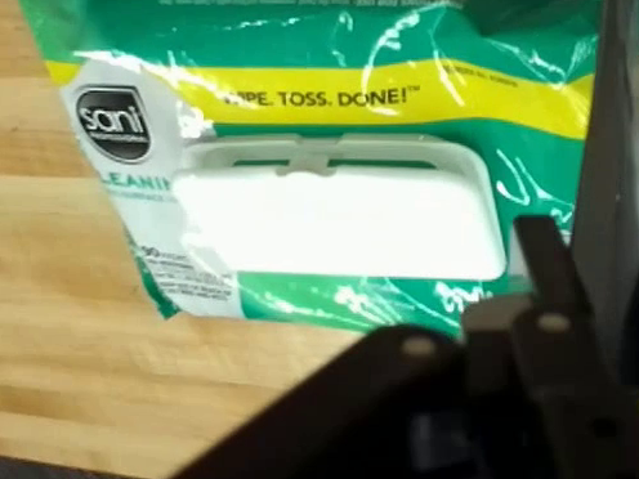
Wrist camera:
between the fork at (617, 98) and the green wipes pack at (349, 111) which is further from camera
(A) the fork
(B) the green wipes pack
B
Which lies at the greater depth: the spot at pixel (93, 34) or the spot at pixel (169, 298)?
(A) the spot at pixel (169, 298)
(B) the spot at pixel (93, 34)
A
What depth would a depth sensor at the camera report for the spot at pixel (152, 244)?
(A) 185 millimeters
(B) 391 millimeters
(C) 826 millimeters
B
How far away does the spot at pixel (22, 234) sit from the point where this was shot?
(A) 261 millimeters
(B) 490 millimeters
(C) 139 millimeters
(D) 74 millimeters
B
When you look at this photo, can you tell me which of the two, the spot at pixel (528, 65) or the spot at pixel (276, 143), is positioned farther away from the camera that took it?
(A) the spot at pixel (528, 65)
(B) the spot at pixel (276, 143)
B
